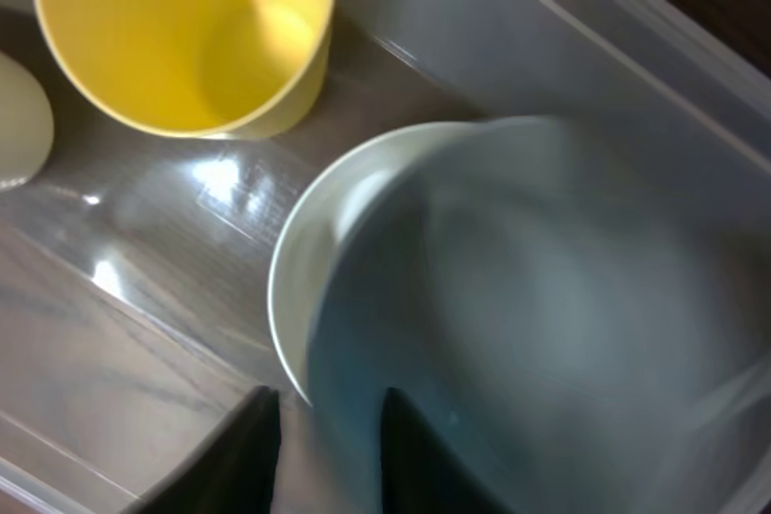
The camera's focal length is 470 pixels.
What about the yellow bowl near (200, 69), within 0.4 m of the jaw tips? yes
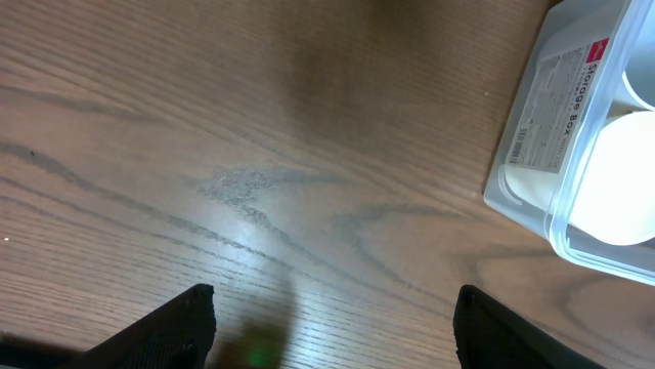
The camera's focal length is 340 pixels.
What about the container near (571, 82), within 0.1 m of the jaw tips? no
